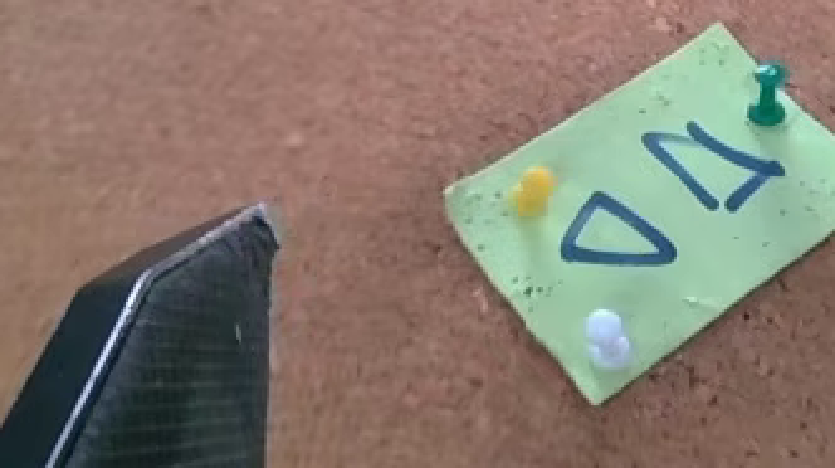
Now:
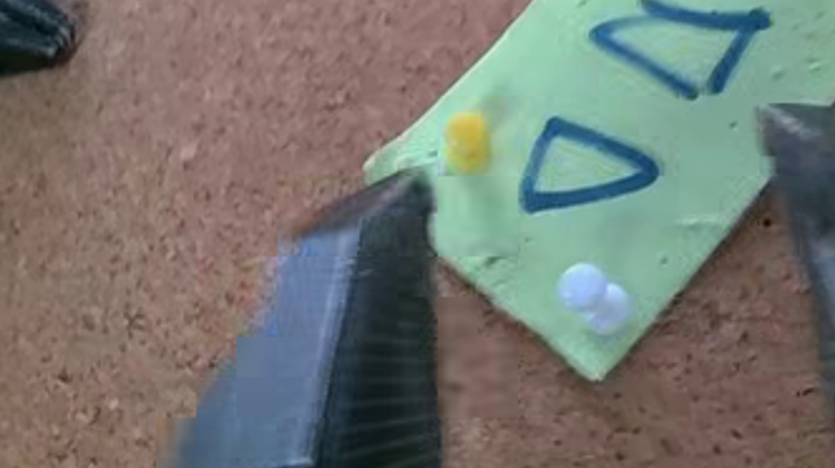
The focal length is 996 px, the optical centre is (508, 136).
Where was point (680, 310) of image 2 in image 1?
[667, 367]
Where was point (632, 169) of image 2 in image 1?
[655, 248]
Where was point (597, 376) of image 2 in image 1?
[593, 401]
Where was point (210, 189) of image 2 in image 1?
[307, 175]
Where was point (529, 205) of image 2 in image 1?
[568, 254]
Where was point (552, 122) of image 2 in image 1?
[597, 194]
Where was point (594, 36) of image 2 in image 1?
[645, 140]
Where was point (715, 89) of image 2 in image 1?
[731, 207]
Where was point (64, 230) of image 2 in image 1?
[178, 175]
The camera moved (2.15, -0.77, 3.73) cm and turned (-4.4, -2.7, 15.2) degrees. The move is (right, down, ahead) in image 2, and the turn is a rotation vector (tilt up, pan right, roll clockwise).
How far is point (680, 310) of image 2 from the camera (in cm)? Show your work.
Same point in image 1: (667, 367)
Lens distortion: small
With the camera's turn undone = (667, 367) rotated by (4.4, 2.7, -15.2) degrees = (758, 235)
Disparity in x = 758 - 680 = 78 px
Pixels from centre = 758 - 508 = 250 px
Depth = (focal length × move right - pixels from centre × move ahead) / disparity = (996 × 2.15 - 250 × 3.73) / 78 = (2141.4 - 932.5) / 78 = 1208.9 / 78 = 15.5 cm
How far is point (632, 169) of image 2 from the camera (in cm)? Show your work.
Same point in image 1: (655, 248)
Lens distortion: small
With the camera's turn undone = (655, 248) rotated by (4.4, 2.7, -15.2) degrees = (716, 124)
Disparity in x = 716 - 632 = 84 px
Pixels from centre = 716 - 508 = 208 px
Depth = (focal length × move right - pixels from centre × move ahead) / disparity = (996 × 2.15 - 208 × 3.73) / 84 = (2141.4 - 775.84) / 84 = 1365.56 / 84 = 16.3 cm
